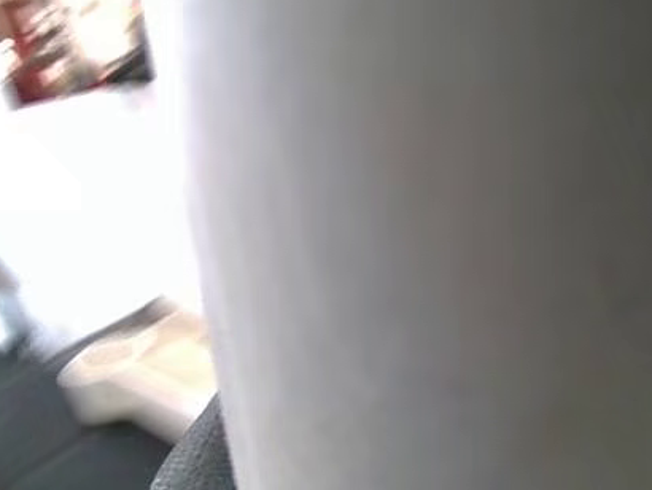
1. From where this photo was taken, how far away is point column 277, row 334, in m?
Depth: 0.055 m.
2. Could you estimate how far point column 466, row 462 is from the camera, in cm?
Around 5.2 cm.
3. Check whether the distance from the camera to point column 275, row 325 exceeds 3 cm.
yes
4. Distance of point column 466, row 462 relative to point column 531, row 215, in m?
Best guess: 0.022 m.
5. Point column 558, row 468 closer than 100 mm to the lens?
yes
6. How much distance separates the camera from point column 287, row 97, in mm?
47 mm.
